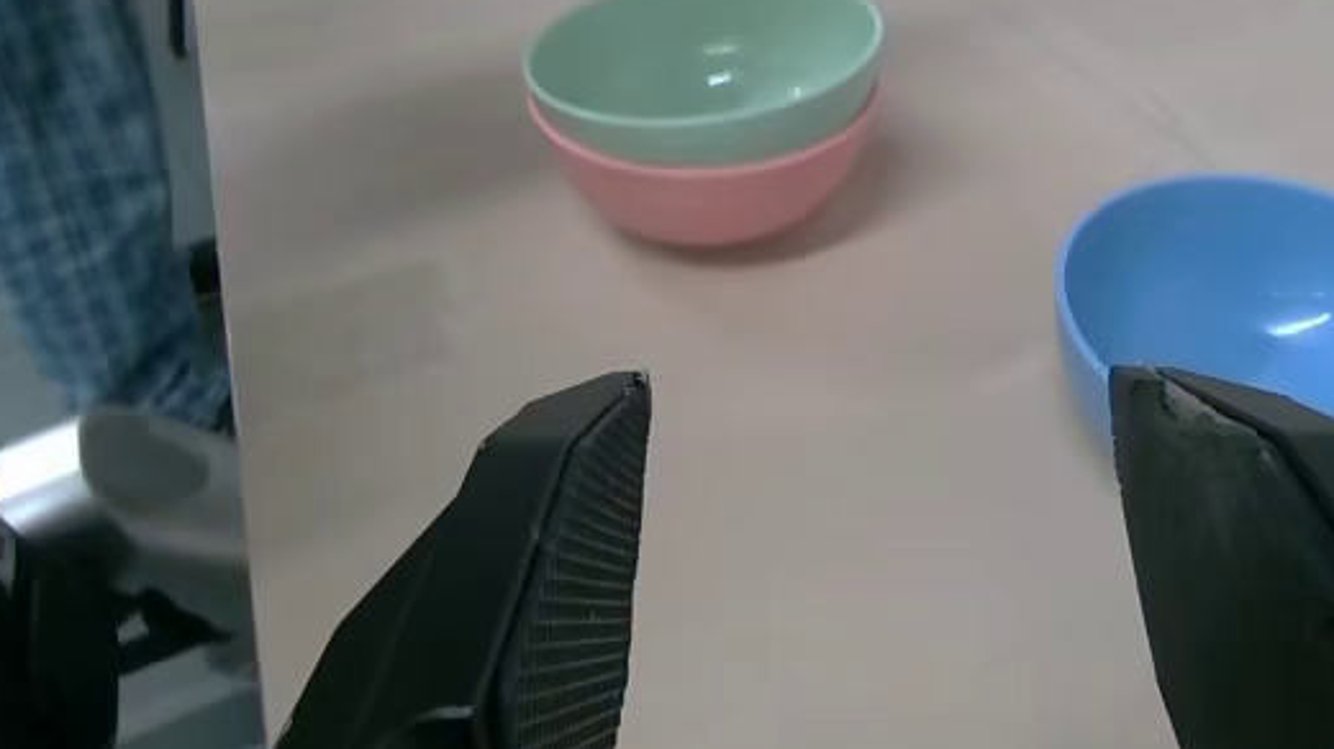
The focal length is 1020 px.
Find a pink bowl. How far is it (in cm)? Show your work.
Location: (706, 191)
Edge pixels: (567, 174), (849, 168)
Apparent size = sqrt((849 - 567)**2 + (174 - 168)**2) = 282 px
Actual size ~ 9.7 cm
Depth = focal length * actual size / apparent size = 1020 * 9.7 / 282 = 35.1 cm
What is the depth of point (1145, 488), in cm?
9.3
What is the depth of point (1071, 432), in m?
0.313
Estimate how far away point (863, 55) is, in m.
0.341
